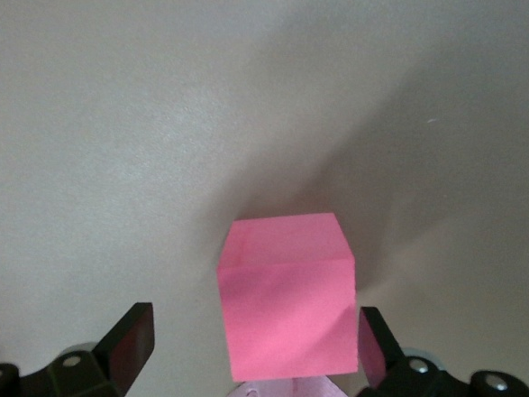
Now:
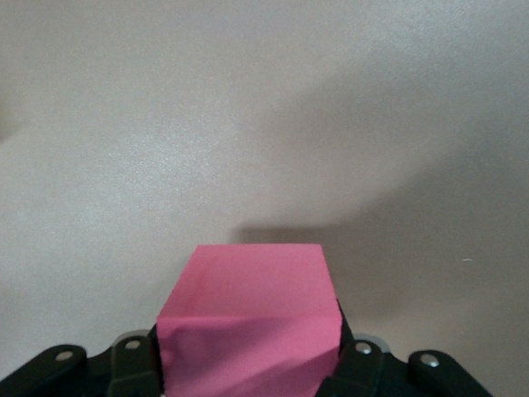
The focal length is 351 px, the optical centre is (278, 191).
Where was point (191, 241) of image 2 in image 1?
[156, 179]
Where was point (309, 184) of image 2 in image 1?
[252, 88]
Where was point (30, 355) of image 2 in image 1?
[46, 330]
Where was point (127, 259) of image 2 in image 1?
[102, 214]
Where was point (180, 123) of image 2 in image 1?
[106, 62]
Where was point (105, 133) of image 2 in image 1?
[38, 95]
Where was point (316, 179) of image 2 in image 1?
[258, 80]
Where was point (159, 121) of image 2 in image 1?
[86, 66]
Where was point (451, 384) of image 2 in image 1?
on the gripper
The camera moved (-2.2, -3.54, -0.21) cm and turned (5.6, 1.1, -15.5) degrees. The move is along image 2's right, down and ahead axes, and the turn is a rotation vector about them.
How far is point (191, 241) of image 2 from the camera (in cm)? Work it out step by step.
In image 1: (156, 179)
Lens distortion: small
With the camera's turn undone = (156, 179) rotated by (-5.6, -1.1, 15.5) degrees = (152, 180)
Parallax in y = 180 - 241 = -61 px
Pixels from centre = 180 - 191 = -11 px
Depth = (focal length * move down - pixels from centre * move ahead) / parallax = (351 * (-3.54) - (-11) * (-0.21)) / (-61) = (-1242.54 - 2.31) / (-61) = -1244.85 / (-61) = 20.4 cm
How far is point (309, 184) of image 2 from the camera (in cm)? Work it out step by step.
In image 1: (252, 88)
Lens distortion: small
With the camera's turn undone = (252, 88) rotated by (-5.6, -1.1, 15.5) degrees = (269, 120)
Parallax in y = 120 - 184 = -64 px
Pixels from centre = 120 - 191 = -71 px
Depth = (focal length * move down - pixels from centre * move ahead) / parallax = (351 * (-3.54) - (-71) * (-0.21)) / (-64) = (-1242.54 - 14.91) / (-64) = -1257.45 / (-64) = 19.6 cm
